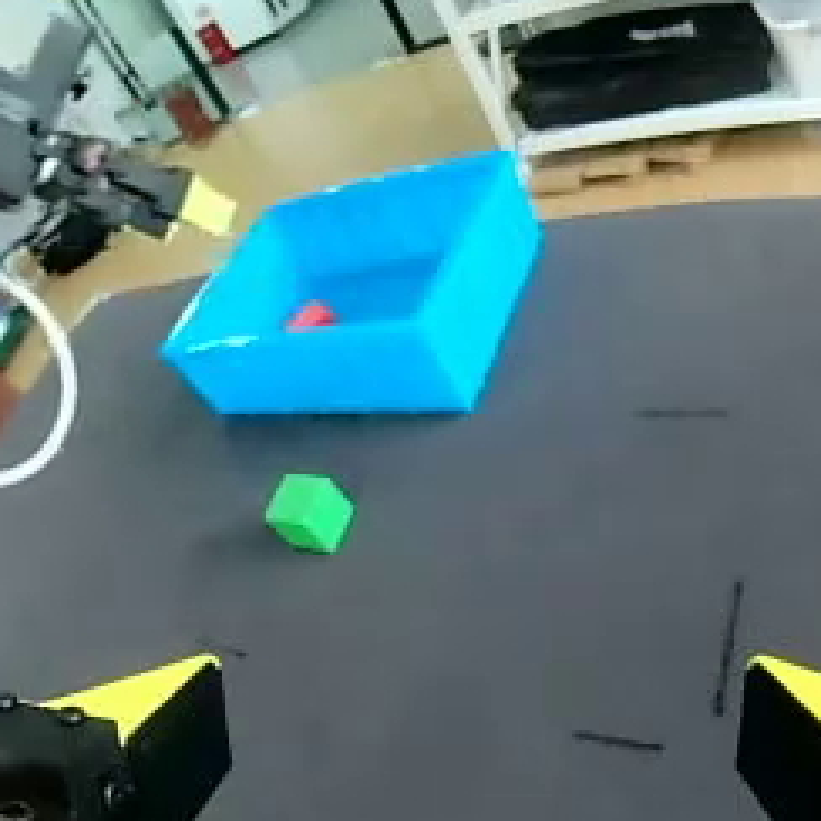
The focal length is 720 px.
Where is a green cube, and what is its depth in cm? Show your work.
Location: (304, 519)
Edge pixels: (274, 495), (347, 531)
Apparent size = sqrt((347 - 274)^2 + (531 - 495)^2) = 81 px
Physical size ≈ 4.4 cm
Distance from the camera = focal length * physical size / apparent size = 720 * 4.4 / 81 = 39.1 cm
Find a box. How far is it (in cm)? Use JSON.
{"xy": [398, 331], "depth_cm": 35.8}
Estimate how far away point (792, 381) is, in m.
0.333
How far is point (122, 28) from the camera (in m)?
3.528
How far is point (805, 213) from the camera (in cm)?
40.9
